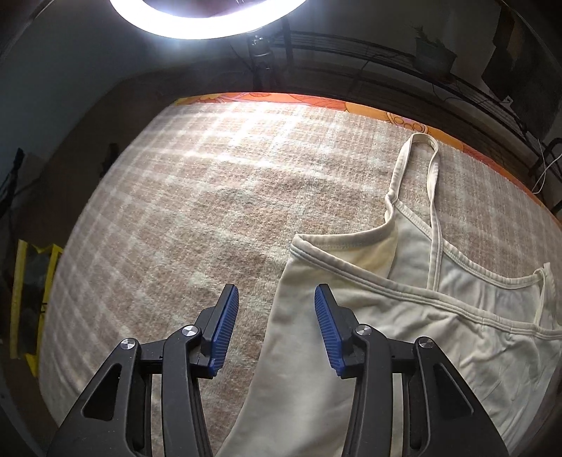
Q1. what is distance between the spot at (307, 157) and the shoulder straps near (432, 179)
(Unit: metres) Answer in a sentence.
A1. The segment joining the spot at (307, 157) and the shoulder straps near (432, 179) has a length of 0.120 m.

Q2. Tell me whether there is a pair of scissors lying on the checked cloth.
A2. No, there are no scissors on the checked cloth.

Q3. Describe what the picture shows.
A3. A gripper with blue-tipped fingers is held over a cream strappy garment lying on a beige checked surface, with a bright curved light above.

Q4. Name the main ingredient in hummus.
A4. Chickpeas

Q5. What's the depth to the shoulder straps near (432, 179) in metres? Answer in a sentence.
A5. Seen from the camera, the shoulder straps near (432, 179) lie at a depth of 0.156 m.

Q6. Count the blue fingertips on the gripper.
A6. There are two blue fingertips.

